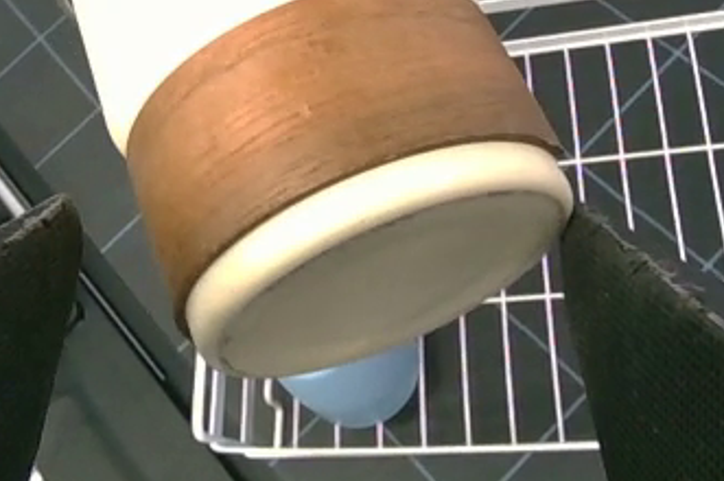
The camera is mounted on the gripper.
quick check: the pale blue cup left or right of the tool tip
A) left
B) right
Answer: B) right
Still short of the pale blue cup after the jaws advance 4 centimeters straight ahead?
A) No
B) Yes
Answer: B) Yes
